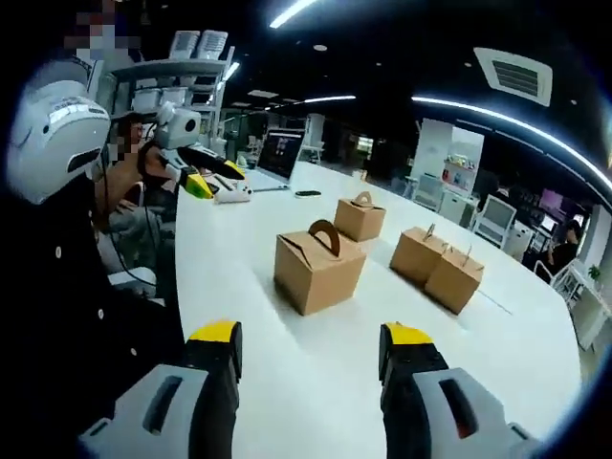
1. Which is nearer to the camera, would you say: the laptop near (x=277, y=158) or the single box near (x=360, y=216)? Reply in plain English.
The single box, it seems.
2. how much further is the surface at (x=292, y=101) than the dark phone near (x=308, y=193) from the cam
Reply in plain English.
Close to 4.35 m.
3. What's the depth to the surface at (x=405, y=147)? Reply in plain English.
Approximately 4.50 m.
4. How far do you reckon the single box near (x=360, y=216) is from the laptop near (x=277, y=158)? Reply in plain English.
It comes to 0.59 m.
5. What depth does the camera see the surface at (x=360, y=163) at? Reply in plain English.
The depth is 5.27 m.
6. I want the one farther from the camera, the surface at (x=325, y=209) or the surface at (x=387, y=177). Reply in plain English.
That would be the surface at (x=387, y=177).
